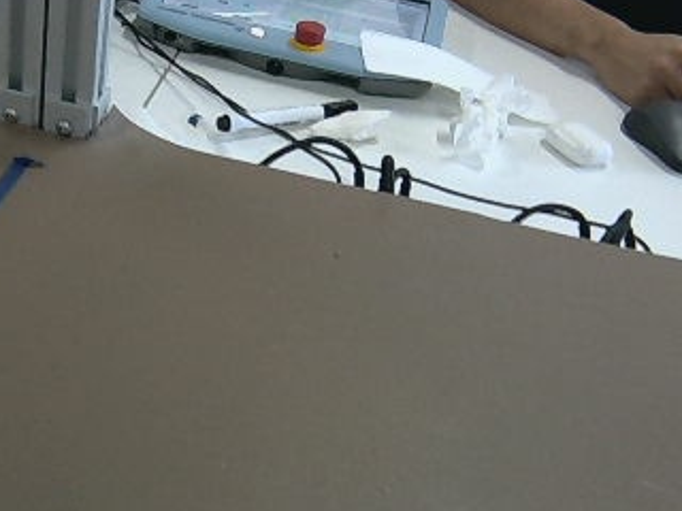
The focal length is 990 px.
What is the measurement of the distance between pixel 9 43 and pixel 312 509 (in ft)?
1.04

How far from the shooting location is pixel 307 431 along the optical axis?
0.42 meters

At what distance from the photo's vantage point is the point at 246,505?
38.2 cm

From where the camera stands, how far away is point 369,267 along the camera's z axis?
0.53 metres

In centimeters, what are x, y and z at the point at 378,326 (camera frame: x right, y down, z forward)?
(1.8, 3.5, 49.3)

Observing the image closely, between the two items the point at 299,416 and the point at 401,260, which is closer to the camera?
the point at 299,416

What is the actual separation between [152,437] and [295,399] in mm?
70

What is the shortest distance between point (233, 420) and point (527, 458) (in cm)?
13.0

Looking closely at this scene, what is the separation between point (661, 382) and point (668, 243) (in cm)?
34.7

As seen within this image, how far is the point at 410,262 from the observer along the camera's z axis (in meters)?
0.55

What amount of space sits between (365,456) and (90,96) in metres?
0.27

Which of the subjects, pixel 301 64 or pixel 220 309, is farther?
pixel 301 64

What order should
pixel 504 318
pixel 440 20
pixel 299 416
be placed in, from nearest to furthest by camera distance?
pixel 299 416
pixel 504 318
pixel 440 20

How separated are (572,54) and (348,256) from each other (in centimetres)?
64.8

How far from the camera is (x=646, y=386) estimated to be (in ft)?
1.64

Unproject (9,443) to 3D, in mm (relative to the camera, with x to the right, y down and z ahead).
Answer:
(-131, 75, 378)

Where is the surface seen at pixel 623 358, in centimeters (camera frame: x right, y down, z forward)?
(14.1, 5.2, 51.6)

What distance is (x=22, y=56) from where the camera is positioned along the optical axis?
54.0 cm

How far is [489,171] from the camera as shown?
0.87m

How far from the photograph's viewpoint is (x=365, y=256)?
0.54 m

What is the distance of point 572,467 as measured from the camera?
1.449ft

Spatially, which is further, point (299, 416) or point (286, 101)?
point (286, 101)

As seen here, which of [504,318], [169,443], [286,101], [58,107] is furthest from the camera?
[286,101]
